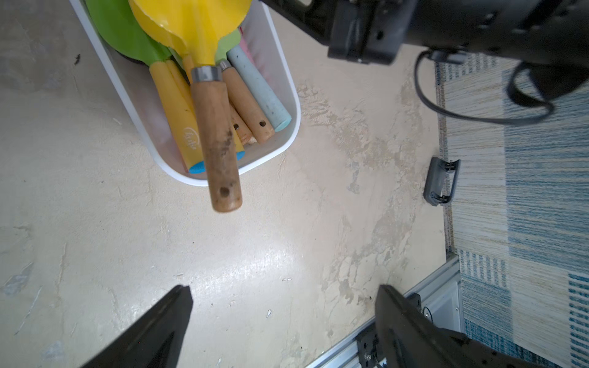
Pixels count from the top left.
(1) What's the camera's distance to the wooden handle @ (218, 137)? A rough figure will do.
Solution: ~13 cm
(2) distance left right from fingers to the wooden handle @ (218, 137)? A rough figure will do.
Solution: left 4 cm
